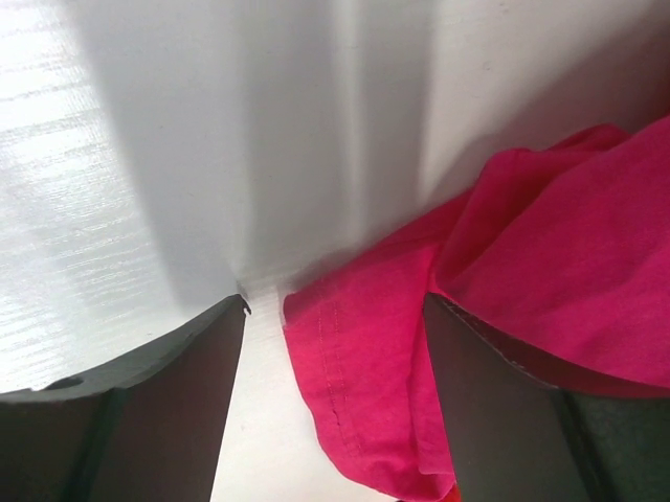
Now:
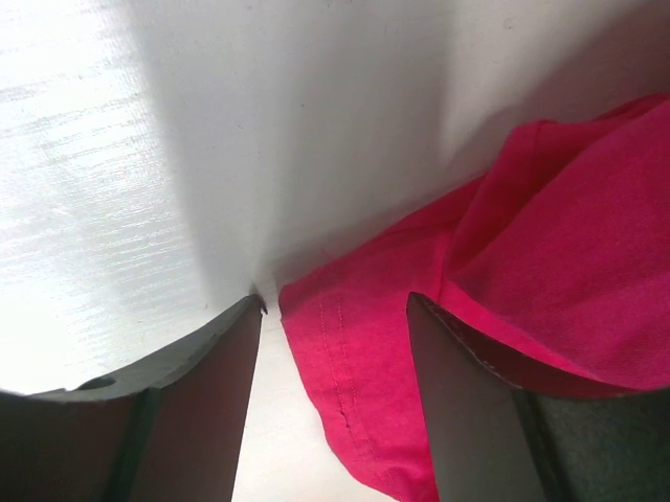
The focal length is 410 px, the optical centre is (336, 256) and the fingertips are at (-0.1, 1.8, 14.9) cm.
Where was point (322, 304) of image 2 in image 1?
[321, 312]
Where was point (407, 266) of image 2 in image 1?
[398, 276]
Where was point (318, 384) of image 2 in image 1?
[312, 386]
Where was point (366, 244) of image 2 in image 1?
[360, 256]
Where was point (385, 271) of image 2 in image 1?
[378, 280]
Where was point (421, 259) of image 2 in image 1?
[410, 270]
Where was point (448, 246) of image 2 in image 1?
[435, 259]
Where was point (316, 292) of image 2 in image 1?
[317, 300]
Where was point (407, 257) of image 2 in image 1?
[397, 267]
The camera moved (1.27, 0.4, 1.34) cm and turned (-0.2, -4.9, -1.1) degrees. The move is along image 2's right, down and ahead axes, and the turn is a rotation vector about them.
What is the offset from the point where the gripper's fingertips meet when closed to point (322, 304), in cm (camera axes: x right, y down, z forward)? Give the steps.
Match in image 1: (321, 312)
Lens distortion: small
Corrected for the turn = (321, 312) rotated by (0.2, 4.9, 1.1) degrees = (355, 311)
Disparity in x = 355 - 322 = 33 px
Pixels from centre = 355 - 336 = 19 px
Depth = (focal length × move right - pixels from centre × move ahead) / disparity = (410 × 1.27 - 19 × 1.34) / 33 = (520.7 - 25.46) / 33 = 495.24 / 33 = 15.0 cm
Right of the camera = (x - centre x) × depth / focal length = (322 - 336) × 15.0 / 410 = -0.5 cm
Down from the camera = (y - centre y) × depth / focal length = (304 - 256) × 15.0 / 410 = 1.8 cm
Offset = (right, down, depth) - fingertips = (-0.5, 1.8, 15.0) - (-0.1, 1.8, 14.9) = (-0.4, 0.0, 0.1) cm
If I closed now, would that point be between the fingertips? yes
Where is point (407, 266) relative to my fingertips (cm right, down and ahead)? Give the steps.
Match in image 1: (398, 276)
Lens distortion: small
Corrected for the turn = (398, 276) rotated by (0.2, 4.9, 1.1) degrees = (434, 276)
Disparity in x = 434 - 407 = 27 px
Pixels from centre = 434 - 336 = 98 px
Depth = (focal length × move right - pixels from centre × move ahead) / disparity = (410 × 1.27 - 98 × 1.34) / 27 = (520.7 - 131.32) / 27 = 389.38 / 27 = 14.4 cm
Right of the camera = (x - centre x) × depth / focal length = (407 - 336) × 14.4 / 410 = 2.5 cm
Down from the camera = (y - centre y) × depth / focal length = (266 - 256) × 14.4 / 410 = 0.4 cm
Offset = (right, down, depth) - fingertips = (2.5, 0.4, 14.4) - (-0.1, 1.8, 14.9) = (2.6, -1.4, -0.5) cm
If I closed now, would that point be between the fingertips? maybe
